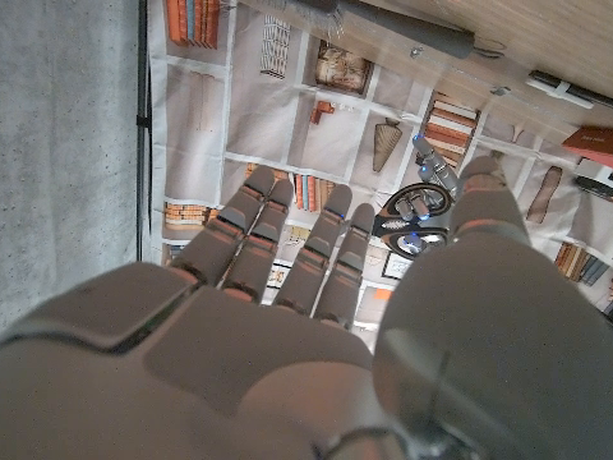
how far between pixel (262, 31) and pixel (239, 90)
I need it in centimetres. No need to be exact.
About 14 cm
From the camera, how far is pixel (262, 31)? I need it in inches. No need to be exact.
About 28 in
